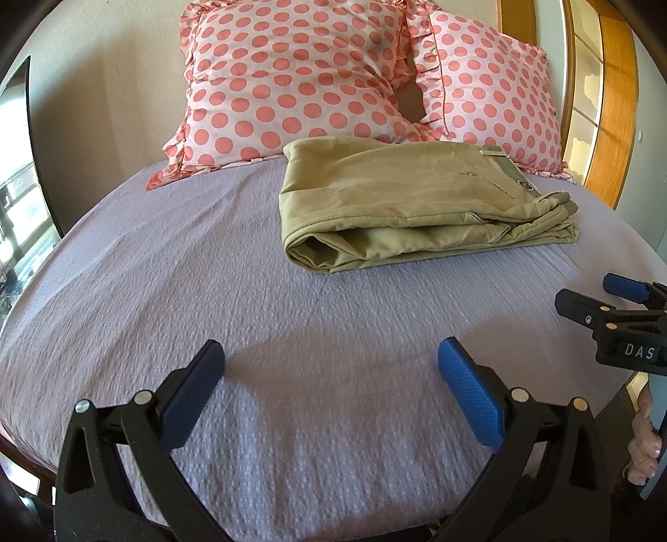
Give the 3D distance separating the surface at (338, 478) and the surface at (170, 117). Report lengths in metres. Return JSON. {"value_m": 0.660}
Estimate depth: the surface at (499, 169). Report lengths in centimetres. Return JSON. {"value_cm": 28.0}
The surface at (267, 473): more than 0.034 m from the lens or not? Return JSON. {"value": true}
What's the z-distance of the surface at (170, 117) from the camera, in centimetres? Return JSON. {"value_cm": 41.4}
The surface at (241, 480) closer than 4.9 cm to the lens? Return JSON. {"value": false}
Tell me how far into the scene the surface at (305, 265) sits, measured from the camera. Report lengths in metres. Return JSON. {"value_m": 0.152}
